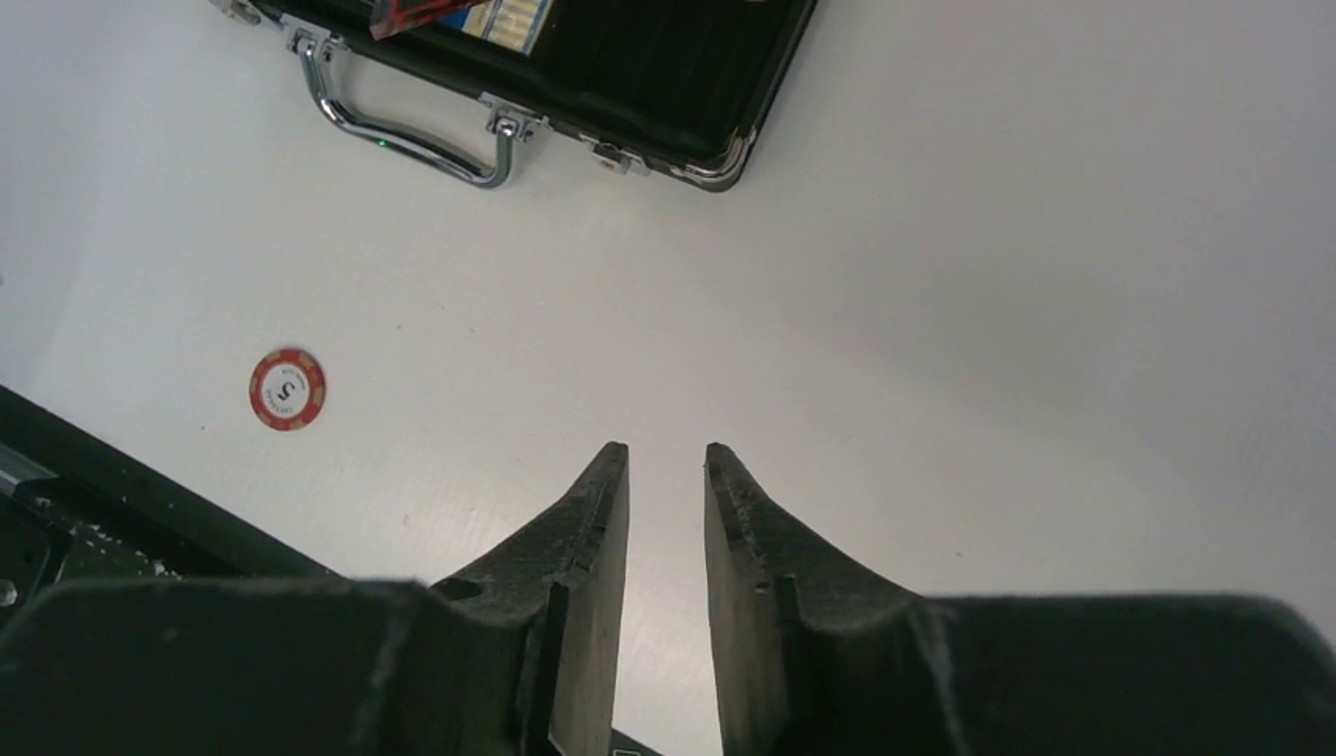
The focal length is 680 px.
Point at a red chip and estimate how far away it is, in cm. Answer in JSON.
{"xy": [285, 378], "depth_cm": 33.1}
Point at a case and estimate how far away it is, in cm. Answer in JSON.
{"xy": [646, 77], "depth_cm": 28.2}
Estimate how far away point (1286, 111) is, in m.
0.267
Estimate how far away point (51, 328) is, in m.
0.355
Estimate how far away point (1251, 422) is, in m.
0.267
